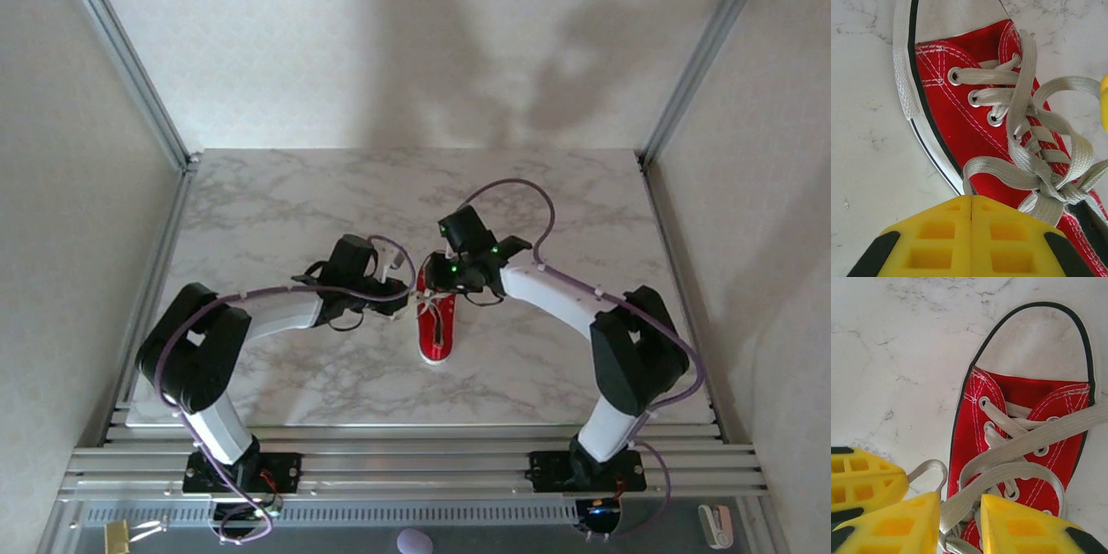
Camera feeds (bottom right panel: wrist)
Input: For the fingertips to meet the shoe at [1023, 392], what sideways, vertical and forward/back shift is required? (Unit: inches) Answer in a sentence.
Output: The shoe at [1023, 392] is 1.5 inches right, 1.1 inches up and 2.4 inches forward.
